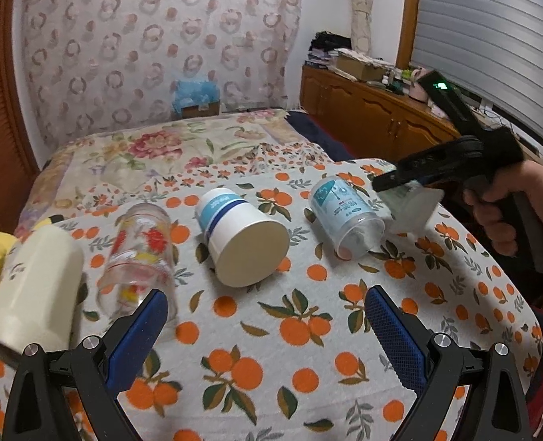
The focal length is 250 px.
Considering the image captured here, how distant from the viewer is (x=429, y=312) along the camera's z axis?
0.681 ft

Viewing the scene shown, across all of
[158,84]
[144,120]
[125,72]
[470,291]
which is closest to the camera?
[470,291]

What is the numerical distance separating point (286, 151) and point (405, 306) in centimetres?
88.6

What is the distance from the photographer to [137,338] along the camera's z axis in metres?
0.076

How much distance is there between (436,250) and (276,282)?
22.3cm

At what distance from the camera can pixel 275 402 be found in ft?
0.482

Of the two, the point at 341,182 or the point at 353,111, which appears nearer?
the point at 341,182

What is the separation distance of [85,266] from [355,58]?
6.164ft

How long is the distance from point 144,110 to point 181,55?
530 mm

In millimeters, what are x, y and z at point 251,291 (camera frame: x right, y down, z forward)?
(-18, 66, 220)

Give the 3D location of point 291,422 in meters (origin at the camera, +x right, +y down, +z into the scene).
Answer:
(0.016, 0.148, 0.135)

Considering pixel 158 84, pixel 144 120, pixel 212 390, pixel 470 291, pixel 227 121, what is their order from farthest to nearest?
1. pixel 144 120
2. pixel 158 84
3. pixel 227 121
4. pixel 470 291
5. pixel 212 390

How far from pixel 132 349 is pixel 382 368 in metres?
0.192

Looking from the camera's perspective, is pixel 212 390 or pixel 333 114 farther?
pixel 333 114

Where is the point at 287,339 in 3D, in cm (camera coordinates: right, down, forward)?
(1.4, 9.9, 18.8)

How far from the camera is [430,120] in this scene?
1.062 meters

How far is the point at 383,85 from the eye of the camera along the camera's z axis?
141.1cm

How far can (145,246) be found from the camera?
175 mm

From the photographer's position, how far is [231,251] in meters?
0.187

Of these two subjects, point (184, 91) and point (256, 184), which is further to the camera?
point (184, 91)

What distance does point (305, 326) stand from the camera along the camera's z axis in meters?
0.198

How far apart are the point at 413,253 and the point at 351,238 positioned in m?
0.108

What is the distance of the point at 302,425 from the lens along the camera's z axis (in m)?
0.133
